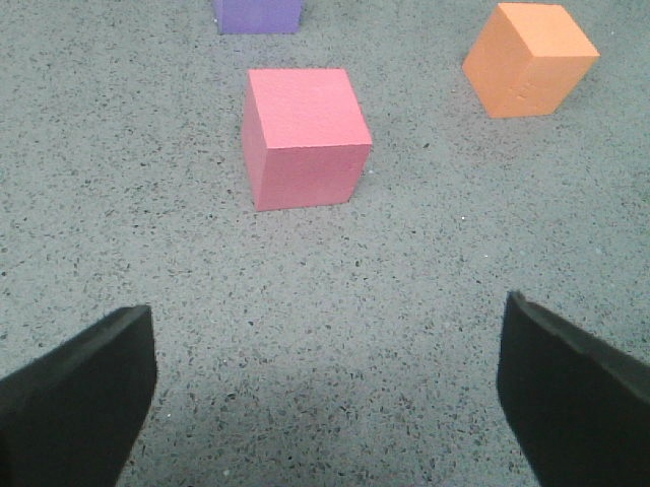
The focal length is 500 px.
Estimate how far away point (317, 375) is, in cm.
25.4
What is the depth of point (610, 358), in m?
0.08
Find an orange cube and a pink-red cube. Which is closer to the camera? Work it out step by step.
Orange cube: at (528, 57), depth ≈ 35.0 cm
Pink-red cube: at (303, 137), depth ≈ 26.4 cm
Comparison: 26.4 < 35.0
Closer to the camera: pink-red cube
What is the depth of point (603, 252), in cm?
34.0
